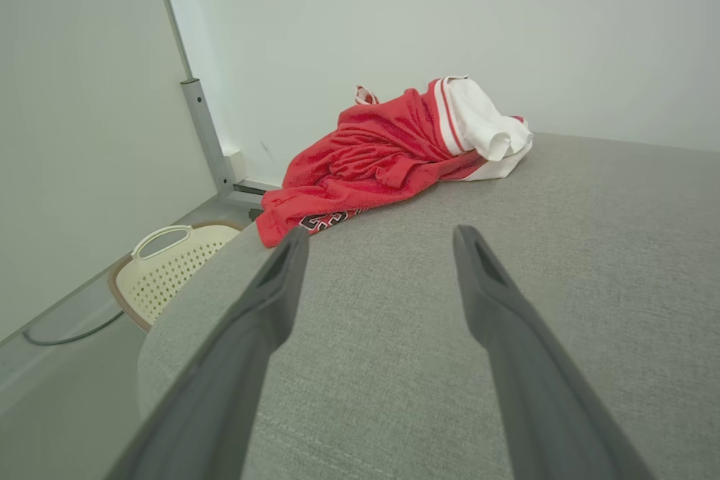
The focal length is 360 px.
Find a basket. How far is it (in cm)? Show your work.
Position in the image: (149, 277)
Edge pixels: (122, 308), (201, 223)
Size in pixels = sqrt((201 - 122)^2 + (308 - 223)^2) = 116 px
True size: about 21.2 cm
Distance = focal length * true size / size in pixels = 360 * 21.2 / 116 = 65.8 cm
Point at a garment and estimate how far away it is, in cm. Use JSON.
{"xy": [410, 142], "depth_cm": 35.8}
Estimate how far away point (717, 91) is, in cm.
53.4
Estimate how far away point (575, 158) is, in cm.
40.8
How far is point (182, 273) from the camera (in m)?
0.74
